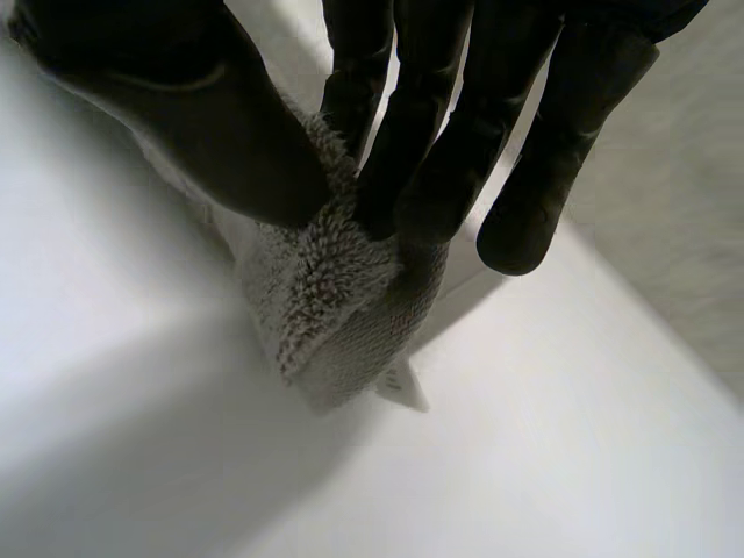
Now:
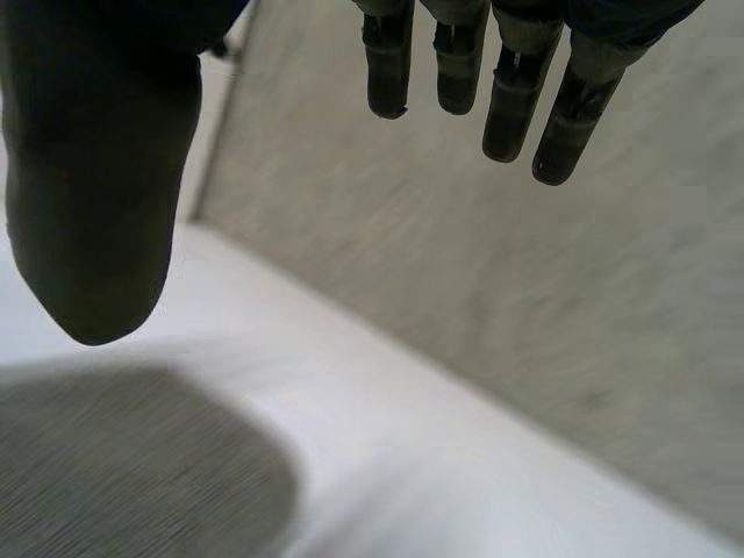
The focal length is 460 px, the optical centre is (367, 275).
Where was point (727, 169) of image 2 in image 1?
out of view
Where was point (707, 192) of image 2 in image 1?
out of view
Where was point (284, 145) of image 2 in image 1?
out of view
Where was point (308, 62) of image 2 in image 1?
out of view
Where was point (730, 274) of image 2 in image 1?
out of view
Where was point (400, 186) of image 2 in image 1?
out of view
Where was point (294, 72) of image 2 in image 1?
out of view
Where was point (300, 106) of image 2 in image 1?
out of view
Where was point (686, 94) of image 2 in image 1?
out of view
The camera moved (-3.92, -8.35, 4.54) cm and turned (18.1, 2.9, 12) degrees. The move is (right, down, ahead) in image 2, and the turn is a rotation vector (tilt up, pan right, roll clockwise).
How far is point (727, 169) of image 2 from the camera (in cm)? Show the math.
Match in image 1: out of view, so can't triangulate
Depth: about 50.6 cm
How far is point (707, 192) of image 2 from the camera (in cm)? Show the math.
Match in image 1: out of view, so can't triangulate
Depth: about 51.7 cm
